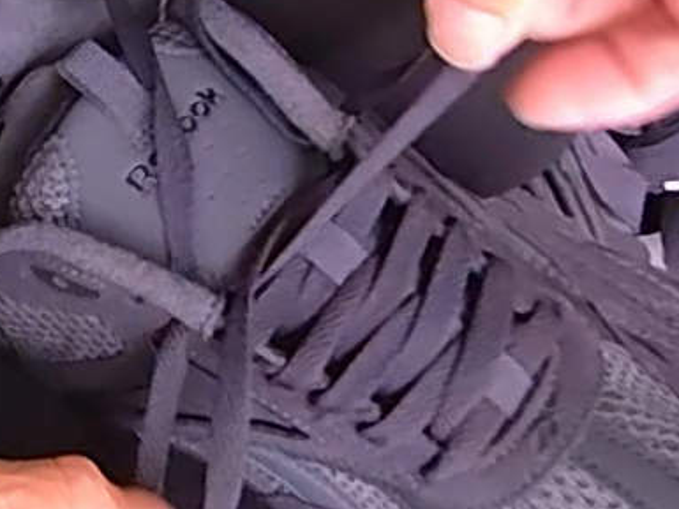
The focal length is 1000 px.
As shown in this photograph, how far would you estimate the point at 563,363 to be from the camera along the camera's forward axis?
0.249 metres

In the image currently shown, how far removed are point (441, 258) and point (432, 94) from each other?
0.133 ft

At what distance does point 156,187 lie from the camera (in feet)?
0.750

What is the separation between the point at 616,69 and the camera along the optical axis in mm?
221

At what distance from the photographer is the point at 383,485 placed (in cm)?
25.0

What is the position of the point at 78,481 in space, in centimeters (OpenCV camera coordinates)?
(-5.0, 4.4, 19.0)

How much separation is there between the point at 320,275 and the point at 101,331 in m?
0.054

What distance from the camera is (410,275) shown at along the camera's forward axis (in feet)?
0.789

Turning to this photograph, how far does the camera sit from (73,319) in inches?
9.45

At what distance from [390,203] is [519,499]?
0.228ft

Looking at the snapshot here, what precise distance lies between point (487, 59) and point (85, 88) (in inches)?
3.46

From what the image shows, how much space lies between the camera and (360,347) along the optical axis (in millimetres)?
234

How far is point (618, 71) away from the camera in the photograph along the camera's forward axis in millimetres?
221

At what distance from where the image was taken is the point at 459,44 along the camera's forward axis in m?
0.215

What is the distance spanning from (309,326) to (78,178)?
6.2cm

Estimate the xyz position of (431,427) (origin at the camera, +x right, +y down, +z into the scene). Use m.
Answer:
(0.017, 0.038, 0.238)

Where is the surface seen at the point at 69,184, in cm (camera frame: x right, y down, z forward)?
(-6.3, -1.6, 22.7)

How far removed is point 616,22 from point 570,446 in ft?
0.295
